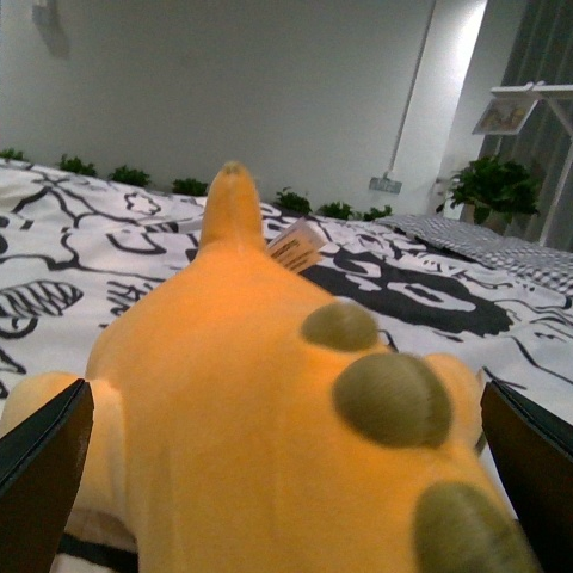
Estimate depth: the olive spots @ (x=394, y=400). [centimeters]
8.3 centimeters
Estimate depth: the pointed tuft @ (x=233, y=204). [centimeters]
23.8 centimeters
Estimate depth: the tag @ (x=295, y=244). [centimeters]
25.8 centimeters
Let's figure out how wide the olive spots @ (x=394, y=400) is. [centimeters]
2.0 centimeters
